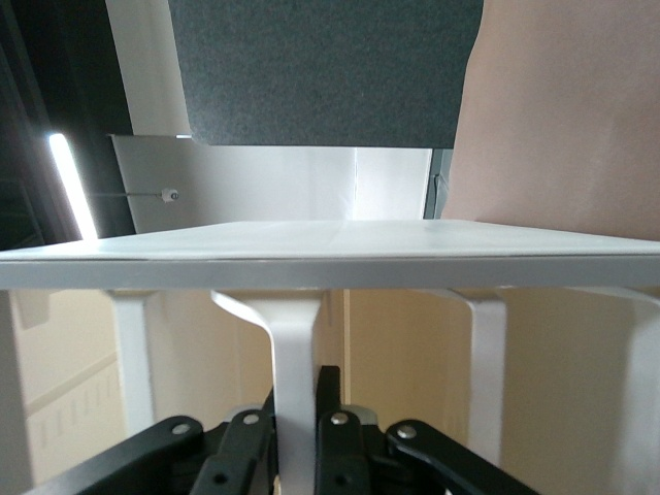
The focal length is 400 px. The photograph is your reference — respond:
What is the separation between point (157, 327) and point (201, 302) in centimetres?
3.2

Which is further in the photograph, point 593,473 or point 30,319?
point 593,473

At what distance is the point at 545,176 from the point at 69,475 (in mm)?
322

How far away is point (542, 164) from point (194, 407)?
0.947ft

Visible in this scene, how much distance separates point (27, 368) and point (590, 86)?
339mm

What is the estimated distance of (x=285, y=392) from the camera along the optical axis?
0.401 ft

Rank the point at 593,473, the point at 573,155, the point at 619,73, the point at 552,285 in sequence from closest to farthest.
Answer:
the point at 552,285, the point at 593,473, the point at 619,73, the point at 573,155

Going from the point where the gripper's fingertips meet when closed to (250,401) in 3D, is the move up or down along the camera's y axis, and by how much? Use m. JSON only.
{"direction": "down", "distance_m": 0.026}

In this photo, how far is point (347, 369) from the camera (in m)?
0.323

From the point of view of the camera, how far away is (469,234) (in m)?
0.228

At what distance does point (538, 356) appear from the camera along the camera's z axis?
0.219 m

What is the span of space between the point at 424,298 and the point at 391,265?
0.565ft

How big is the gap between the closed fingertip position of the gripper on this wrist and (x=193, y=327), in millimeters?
62

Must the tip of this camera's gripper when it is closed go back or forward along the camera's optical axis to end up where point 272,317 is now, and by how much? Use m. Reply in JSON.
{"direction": "back", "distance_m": 0.038}

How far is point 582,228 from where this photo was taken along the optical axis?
0.251 meters

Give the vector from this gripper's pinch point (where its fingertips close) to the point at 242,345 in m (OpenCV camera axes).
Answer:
(-0.041, -0.009, 0.061)

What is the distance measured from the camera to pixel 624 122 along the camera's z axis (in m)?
0.213

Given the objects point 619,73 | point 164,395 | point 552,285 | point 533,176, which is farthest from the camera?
point 533,176

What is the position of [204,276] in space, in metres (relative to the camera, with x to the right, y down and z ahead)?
(-0.045, 0.009, 0.141)

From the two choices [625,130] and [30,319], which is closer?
[30,319]

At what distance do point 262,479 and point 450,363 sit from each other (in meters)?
0.106

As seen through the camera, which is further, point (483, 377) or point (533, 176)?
point (533, 176)

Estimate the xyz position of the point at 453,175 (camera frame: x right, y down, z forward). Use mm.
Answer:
(169, -107, 563)

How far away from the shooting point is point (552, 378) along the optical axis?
21.7 cm

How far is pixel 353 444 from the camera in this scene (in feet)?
0.336

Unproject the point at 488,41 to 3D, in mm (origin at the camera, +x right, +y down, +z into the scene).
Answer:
(168, -228, 430)

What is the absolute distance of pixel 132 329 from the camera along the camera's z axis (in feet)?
0.491
